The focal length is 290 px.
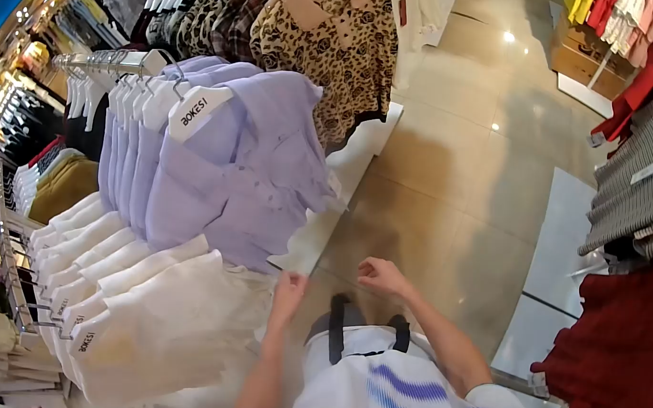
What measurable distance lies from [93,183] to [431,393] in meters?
0.816

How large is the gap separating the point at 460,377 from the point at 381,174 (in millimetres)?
1404

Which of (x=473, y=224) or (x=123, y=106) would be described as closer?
(x=123, y=106)

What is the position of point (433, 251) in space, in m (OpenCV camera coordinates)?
(0.571, 0.252, 1.477)

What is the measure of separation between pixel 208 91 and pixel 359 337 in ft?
1.784

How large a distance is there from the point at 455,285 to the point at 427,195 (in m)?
0.546

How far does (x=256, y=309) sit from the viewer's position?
2.489 feet

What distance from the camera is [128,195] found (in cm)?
43.2

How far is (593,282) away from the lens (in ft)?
2.122

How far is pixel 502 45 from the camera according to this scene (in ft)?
6.994

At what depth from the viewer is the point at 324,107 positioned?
833 mm

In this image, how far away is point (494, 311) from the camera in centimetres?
128.0

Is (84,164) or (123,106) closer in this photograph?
(123,106)

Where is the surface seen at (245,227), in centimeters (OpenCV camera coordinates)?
(-18.5, 5.4, 65.1)

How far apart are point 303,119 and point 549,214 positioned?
5.337 feet

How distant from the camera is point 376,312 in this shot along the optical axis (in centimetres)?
144.6

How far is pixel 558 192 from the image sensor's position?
1380mm

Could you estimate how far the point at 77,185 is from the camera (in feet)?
1.797

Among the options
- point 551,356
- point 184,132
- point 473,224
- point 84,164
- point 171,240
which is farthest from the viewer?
point 473,224

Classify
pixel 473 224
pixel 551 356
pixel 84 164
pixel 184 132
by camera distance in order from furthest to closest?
pixel 473 224 → pixel 551 356 → pixel 84 164 → pixel 184 132

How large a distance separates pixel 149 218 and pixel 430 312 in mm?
514

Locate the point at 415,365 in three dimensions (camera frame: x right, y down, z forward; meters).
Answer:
(0.138, 0.250, 0.389)
